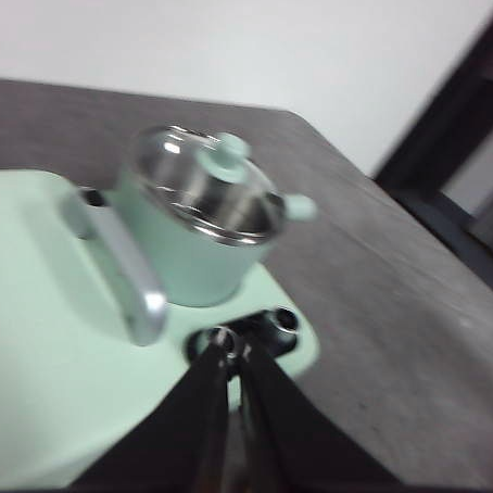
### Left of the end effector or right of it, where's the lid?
left

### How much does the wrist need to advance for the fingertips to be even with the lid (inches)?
13.5

